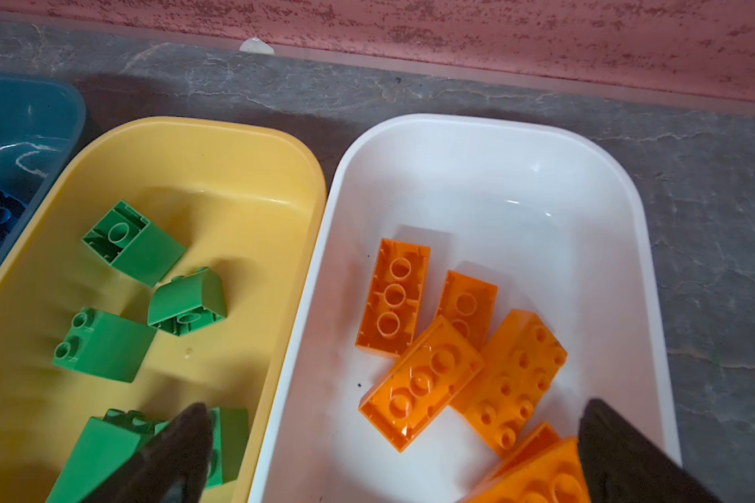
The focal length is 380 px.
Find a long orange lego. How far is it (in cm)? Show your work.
Position in the image: (438, 364)
Opposite edges: (377, 428), (464, 338)
Span in the image = √((464 - 377)² + (428 - 338)²) = 125 px
Actual span ≈ 6.4 cm
Depth = focal length × actual span / span in the image = 380 × 6.4 / 125 = 19.5 cm
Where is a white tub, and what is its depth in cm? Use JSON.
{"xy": [517, 199], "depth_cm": 26.0}
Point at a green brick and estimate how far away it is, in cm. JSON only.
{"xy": [126, 239], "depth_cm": 23.0}
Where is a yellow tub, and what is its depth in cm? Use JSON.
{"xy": [226, 183], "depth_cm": 27.7}
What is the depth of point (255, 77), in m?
0.346
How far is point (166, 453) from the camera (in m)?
0.080
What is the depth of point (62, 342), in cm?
21.1
